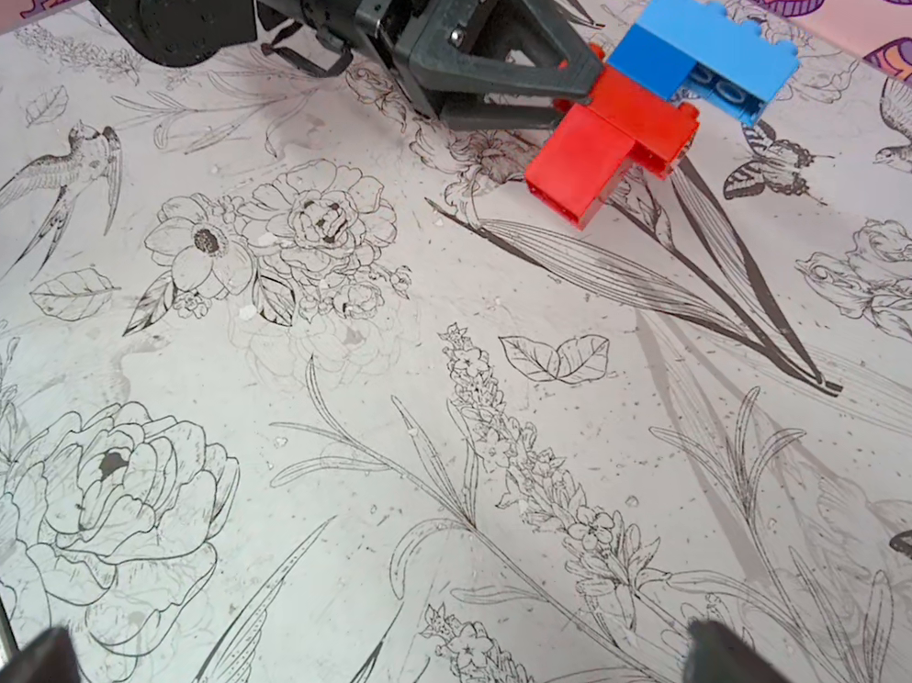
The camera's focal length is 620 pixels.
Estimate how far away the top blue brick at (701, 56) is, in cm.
24.2
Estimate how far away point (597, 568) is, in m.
0.311
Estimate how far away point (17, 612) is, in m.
0.309
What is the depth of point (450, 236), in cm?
42.7
